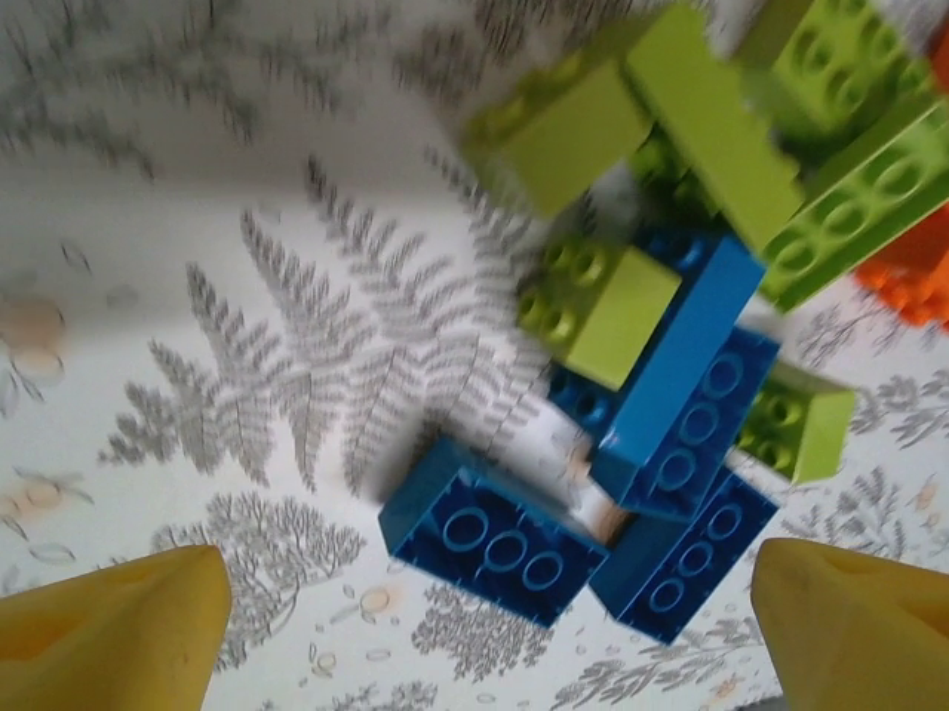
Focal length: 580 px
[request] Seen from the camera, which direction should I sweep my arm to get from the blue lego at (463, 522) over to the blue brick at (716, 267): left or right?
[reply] Right
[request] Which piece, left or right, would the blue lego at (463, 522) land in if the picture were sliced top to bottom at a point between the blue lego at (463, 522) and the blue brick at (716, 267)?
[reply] Left
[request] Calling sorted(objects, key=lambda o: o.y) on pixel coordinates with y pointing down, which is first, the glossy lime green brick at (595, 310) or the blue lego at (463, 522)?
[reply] The glossy lime green brick
